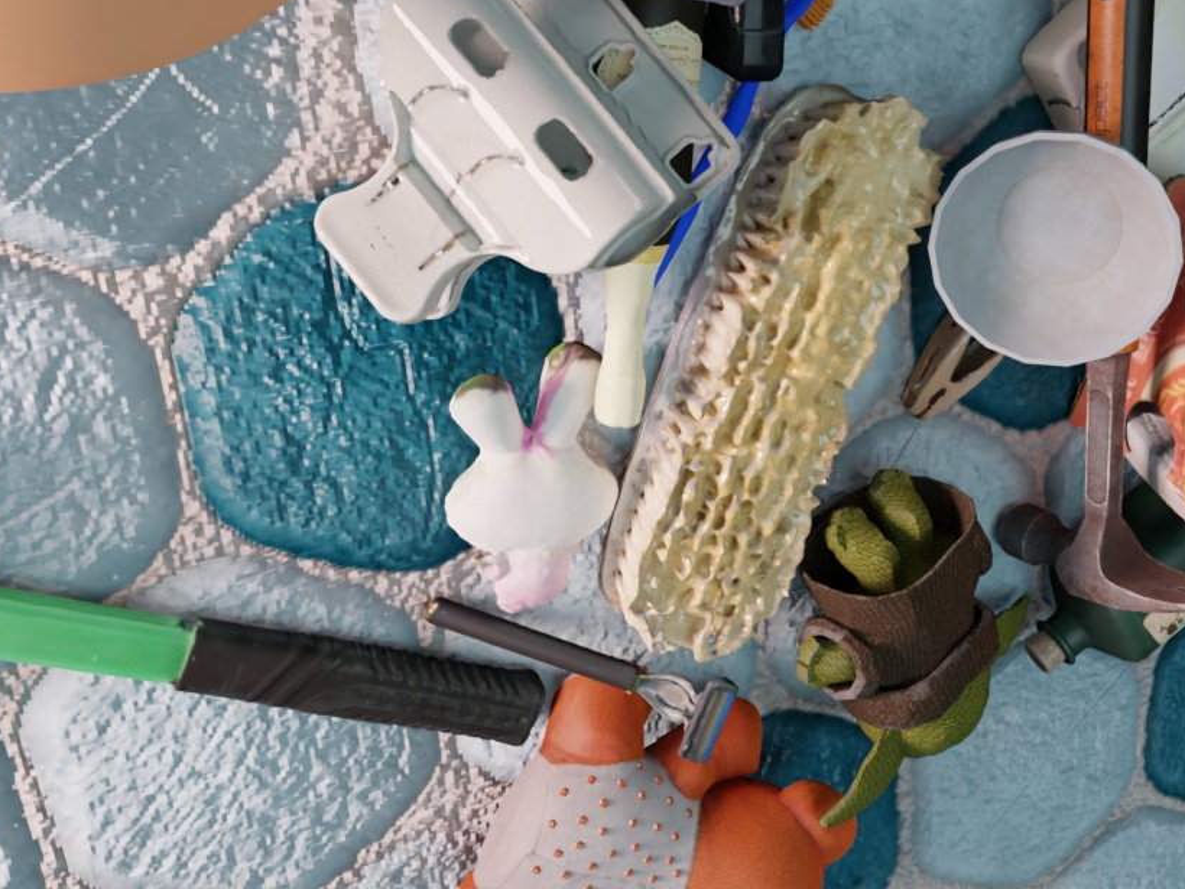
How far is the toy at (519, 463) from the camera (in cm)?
58.1
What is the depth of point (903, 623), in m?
0.623
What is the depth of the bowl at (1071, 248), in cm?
58.2
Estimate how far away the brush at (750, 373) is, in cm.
60.1
